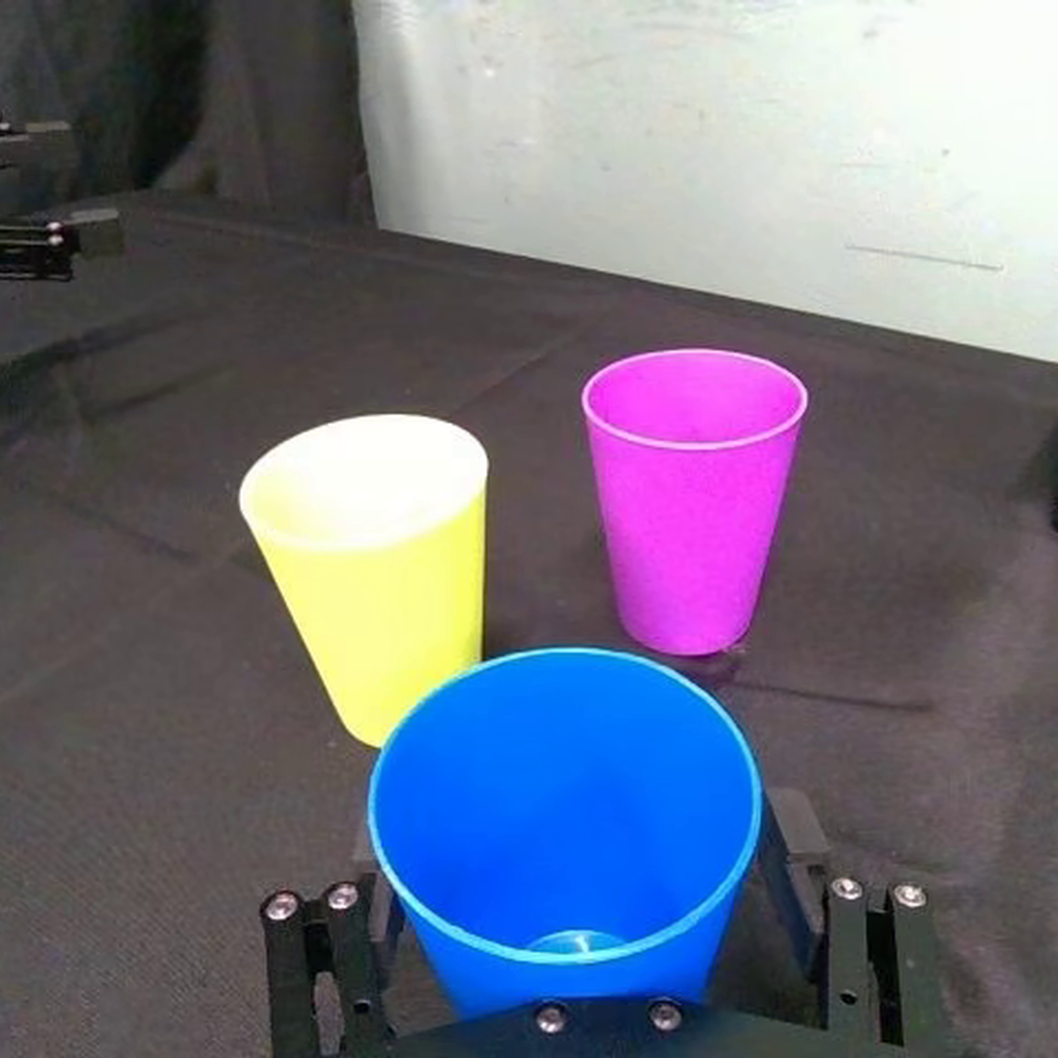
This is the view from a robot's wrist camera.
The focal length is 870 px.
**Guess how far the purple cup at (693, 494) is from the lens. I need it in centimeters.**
23.4 cm

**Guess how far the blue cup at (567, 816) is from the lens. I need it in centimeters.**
18.2 cm

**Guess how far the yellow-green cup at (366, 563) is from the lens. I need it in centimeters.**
20.1 cm

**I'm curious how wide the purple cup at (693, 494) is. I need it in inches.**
2.1 in

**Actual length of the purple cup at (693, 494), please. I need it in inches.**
3.8 in

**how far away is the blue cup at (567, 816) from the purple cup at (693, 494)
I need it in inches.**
3.7 in

